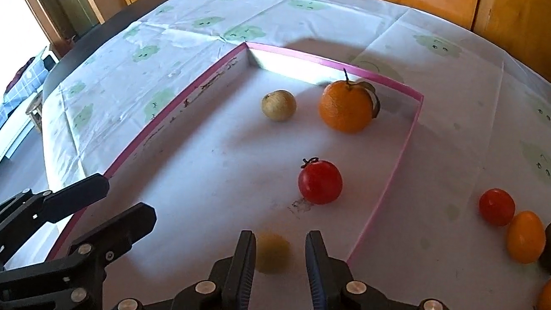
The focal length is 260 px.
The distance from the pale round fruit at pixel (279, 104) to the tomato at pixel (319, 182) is 7.6 cm.
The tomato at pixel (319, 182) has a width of 2.8 cm.
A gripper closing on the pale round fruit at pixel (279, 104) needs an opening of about 2.7 cm.
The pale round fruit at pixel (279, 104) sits 19.8 cm from the camera.
